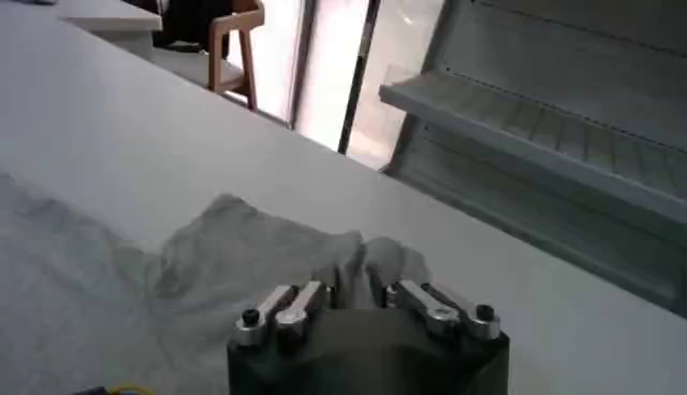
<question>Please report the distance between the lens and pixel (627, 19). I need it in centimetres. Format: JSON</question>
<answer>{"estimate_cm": 80.7}</answer>
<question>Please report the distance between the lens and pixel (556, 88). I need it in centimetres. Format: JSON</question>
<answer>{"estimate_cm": 80.1}</answer>
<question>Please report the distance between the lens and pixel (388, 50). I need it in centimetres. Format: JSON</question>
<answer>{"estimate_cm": 136.1}</answer>
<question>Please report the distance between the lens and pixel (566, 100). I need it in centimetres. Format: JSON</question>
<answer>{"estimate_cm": 77.6}</answer>
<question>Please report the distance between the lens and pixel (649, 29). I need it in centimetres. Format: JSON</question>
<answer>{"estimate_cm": 79.5}</answer>
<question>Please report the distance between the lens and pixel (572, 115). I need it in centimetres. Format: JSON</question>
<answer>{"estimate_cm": 75.7}</answer>
